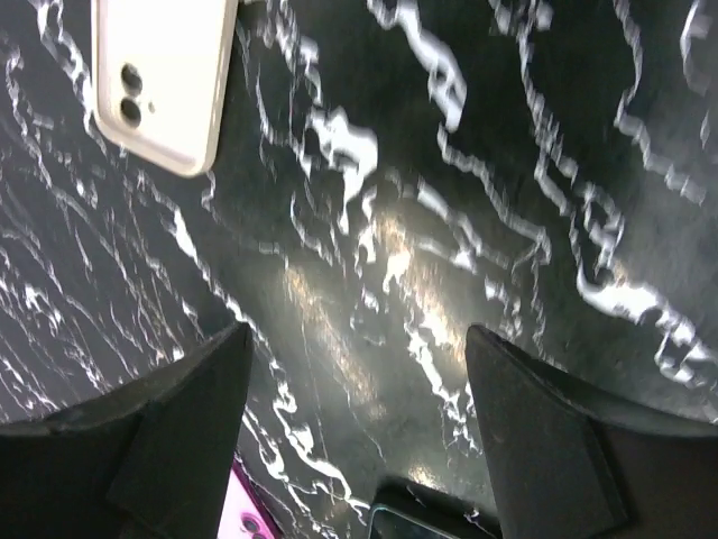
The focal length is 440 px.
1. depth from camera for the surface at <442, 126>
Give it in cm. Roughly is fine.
~19 centimeters
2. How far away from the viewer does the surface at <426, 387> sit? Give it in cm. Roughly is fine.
~25 centimeters
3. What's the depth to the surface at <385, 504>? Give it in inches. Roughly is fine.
~11 inches
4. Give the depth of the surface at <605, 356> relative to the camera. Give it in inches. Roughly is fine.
~8 inches
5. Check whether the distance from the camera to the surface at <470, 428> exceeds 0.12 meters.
Yes
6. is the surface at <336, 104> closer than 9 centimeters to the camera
No
